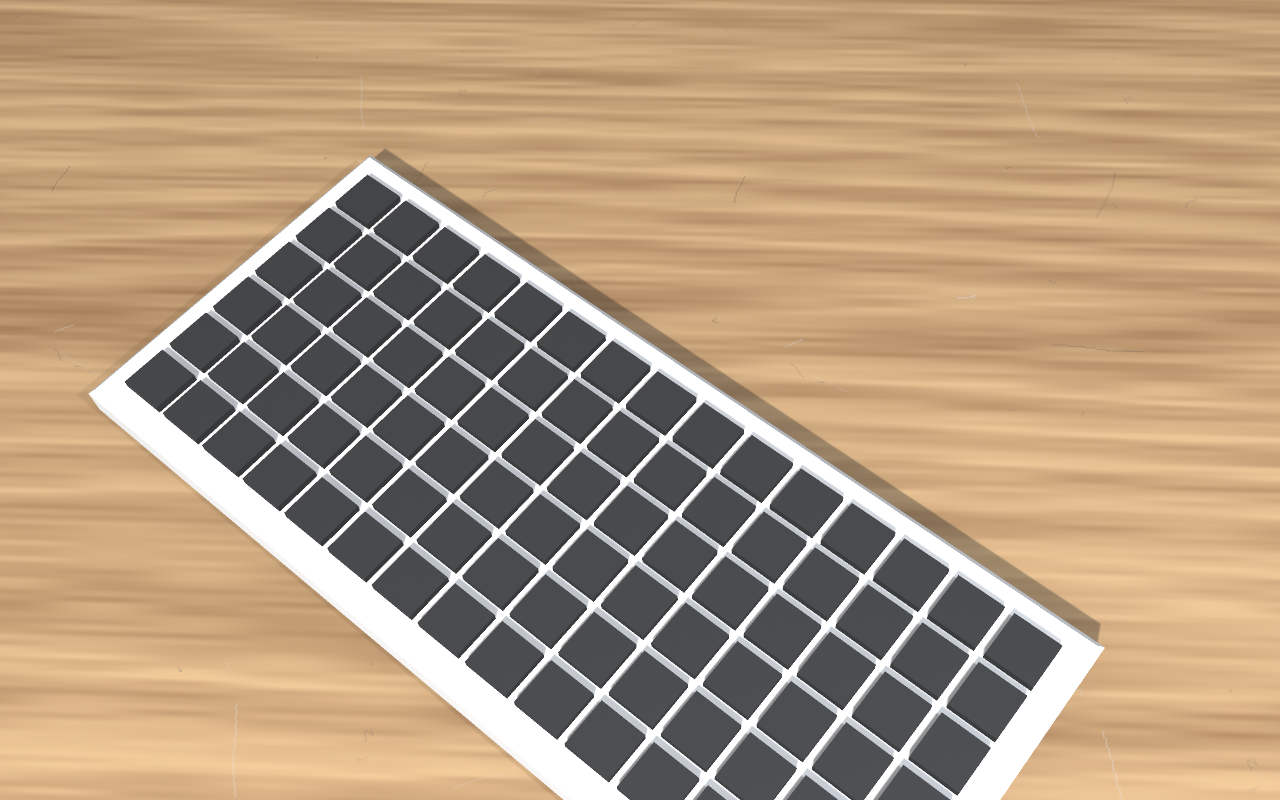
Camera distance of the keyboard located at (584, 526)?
0.423 metres
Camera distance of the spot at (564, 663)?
0.401 metres
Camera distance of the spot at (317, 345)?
0.457 metres
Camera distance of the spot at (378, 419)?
0.445 metres
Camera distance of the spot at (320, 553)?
0.421 metres
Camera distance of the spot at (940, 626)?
0.402 metres
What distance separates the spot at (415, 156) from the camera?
0.520 metres
